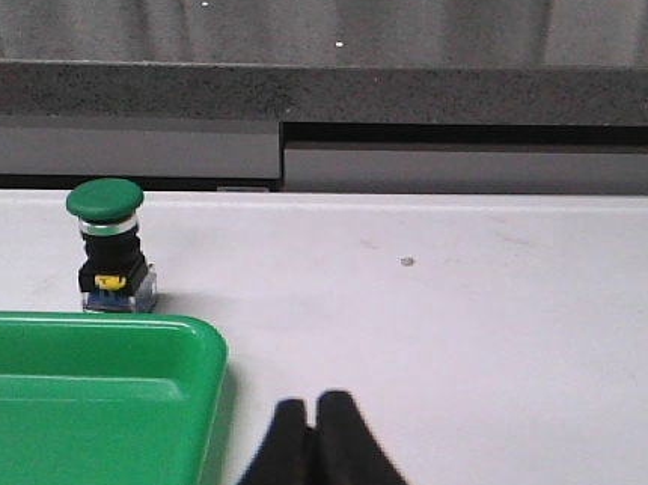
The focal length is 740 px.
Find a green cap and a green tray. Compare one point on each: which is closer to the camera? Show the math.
Green cap: pixel (103, 199), depth ≈ 37.3 cm
Green tray: pixel (18, 454), depth ≈ 32.8 cm
Comparison: 32.8 < 37.3
Answer: green tray
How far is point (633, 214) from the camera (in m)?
0.518
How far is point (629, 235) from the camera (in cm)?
49.3
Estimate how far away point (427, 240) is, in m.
0.489
